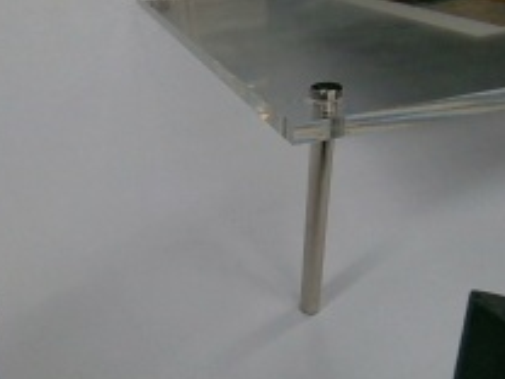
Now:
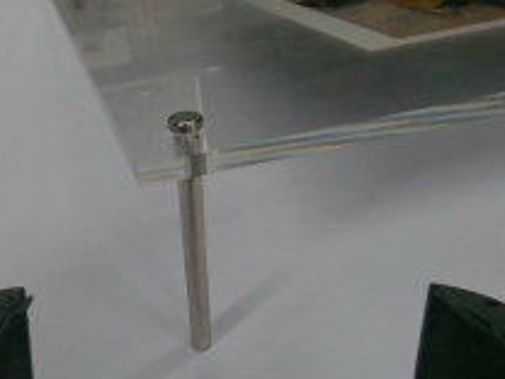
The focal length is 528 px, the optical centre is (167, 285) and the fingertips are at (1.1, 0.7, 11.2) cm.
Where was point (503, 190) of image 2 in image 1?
out of view
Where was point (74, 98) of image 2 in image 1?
[169, 91]
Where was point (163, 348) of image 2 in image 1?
[271, 313]
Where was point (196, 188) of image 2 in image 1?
[329, 151]
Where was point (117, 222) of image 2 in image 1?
[219, 200]
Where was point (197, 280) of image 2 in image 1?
[315, 243]
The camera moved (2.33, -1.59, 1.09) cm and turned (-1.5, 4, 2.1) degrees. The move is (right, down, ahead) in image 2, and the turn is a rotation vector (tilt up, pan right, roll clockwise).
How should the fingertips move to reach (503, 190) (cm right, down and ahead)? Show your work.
Match in image 1: out of view, so can't triangulate
Depth ≈ 19.5 cm
Right of the camera ≈ 12.6 cm
Down from the camera ≈ -3.5 cm
Offset = (right, down, depth) - fingertips = (12.6, -3.5, 19.5) - (1.1, 0.7, 11.2) = (11.5, -4.2, 8.3) cm
Between the fingers? no
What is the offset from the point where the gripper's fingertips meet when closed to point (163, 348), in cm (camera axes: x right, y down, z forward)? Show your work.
Match in image 1: (271, 313)
Lens distortion: small
Corrected for the turn = (271, 313) rotated by (1.5, -4, -2.1) degrees = (234, 296)
Disparity in x = 234 - 163 = 71 px
Pixels from centre = 234 - 167 = 67 px
Depth = (focal length · move right - pixels from centre · move ahead) / disparity = (528 · 2.33 - 67 · 1.09) / 71 = (1230.24 - 73.03) / 71 = 1157.21 / 71 = 16.3 cm
Right of the camera = (x - centre x) · depth / focal length = (163 - 167) · 16.3 / 528 = -0.1 cm
Down from the camera = (y - centre y) · depth / focal length = (348 - 285) · 16.3 / 528 = 1.9 cm
Offset = (right, down, depth) - fingertips = (-0.1, 1.9, 16.3) - (1.1, 0.7, 11.2) = (-1.2, 1.2, 5.1) cm
Between the fingers? no
